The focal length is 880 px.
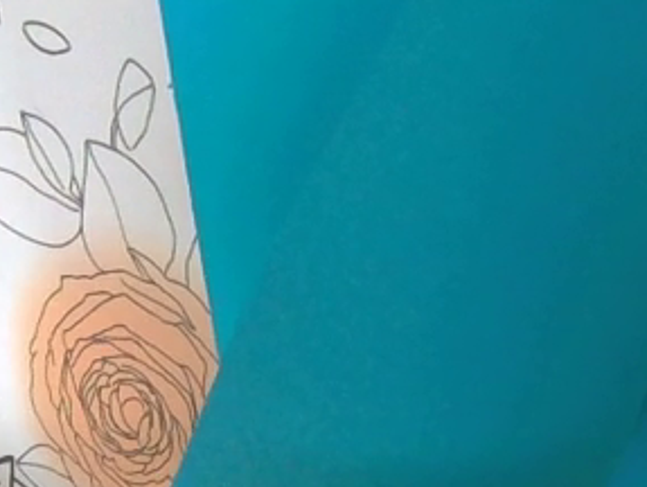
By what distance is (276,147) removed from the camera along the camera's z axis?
0.10 metres

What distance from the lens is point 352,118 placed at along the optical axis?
8.9 centimetres

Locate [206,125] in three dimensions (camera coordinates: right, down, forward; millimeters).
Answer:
(-12, -13, 102)

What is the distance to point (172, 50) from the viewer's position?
10.3 centimetres

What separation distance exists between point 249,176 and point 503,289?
0.107ft

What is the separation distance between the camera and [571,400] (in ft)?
0.27

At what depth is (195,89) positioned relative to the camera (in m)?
0.10

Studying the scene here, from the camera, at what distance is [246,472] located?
9.6cm

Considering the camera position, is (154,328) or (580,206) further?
(154,328)

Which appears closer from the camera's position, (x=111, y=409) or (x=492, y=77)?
(x=492, y=77)

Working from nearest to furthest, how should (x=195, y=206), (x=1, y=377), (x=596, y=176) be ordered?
(x=596, y=176), (x=195, y=206), (x=1, y=377)

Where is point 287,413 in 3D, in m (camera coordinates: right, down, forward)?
(-0.004, 0.018, 0.093)

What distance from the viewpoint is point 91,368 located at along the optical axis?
0.12 m

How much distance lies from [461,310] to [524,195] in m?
0.01

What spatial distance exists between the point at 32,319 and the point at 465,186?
72mm

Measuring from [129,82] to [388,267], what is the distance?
4.2 cm

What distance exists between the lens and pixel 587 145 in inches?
3.00

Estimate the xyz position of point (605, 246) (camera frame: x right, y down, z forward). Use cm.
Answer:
(2.5, 0.0, 7.7)

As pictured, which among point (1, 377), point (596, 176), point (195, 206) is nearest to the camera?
point (596, 176)

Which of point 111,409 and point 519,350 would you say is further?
point 111,409

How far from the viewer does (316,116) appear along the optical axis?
0.09m
